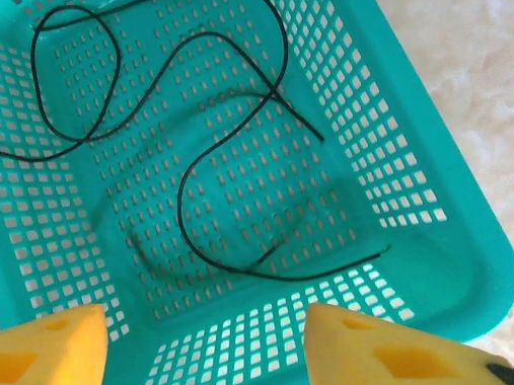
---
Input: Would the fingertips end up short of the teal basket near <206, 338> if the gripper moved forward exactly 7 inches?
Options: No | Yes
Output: No
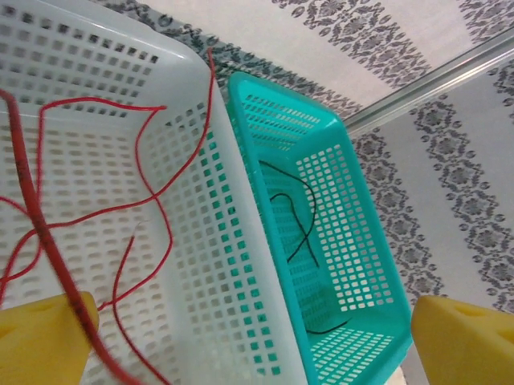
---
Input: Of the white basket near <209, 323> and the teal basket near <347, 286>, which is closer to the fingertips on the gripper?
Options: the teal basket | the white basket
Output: the white basket
